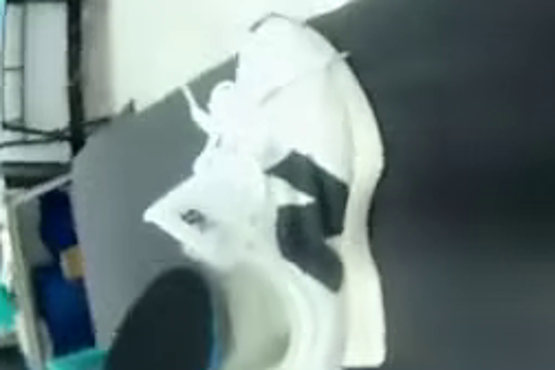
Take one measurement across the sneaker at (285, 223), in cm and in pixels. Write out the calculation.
Actual size ≈ 23.8 cm
Edge pixels: (222, 85), (352, 367)
Apparent size = √((352 − 222)² + (367 − 85)²) = 311 px
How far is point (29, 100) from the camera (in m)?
2.675
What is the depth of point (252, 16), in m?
1.553
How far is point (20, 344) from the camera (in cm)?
232.5
